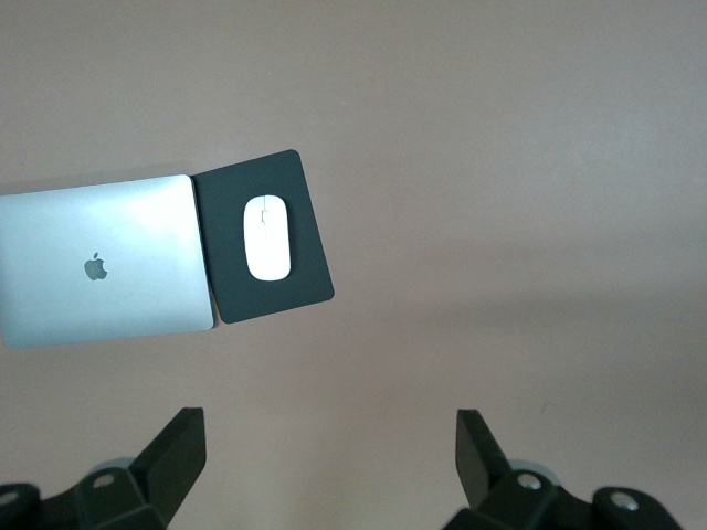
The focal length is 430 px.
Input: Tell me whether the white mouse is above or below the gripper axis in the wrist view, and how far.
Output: I'd say 2.9 inches up.
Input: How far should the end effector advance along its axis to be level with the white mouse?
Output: Around 15.9 inches forward.
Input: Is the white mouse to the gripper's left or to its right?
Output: For the white mouse, it's left.
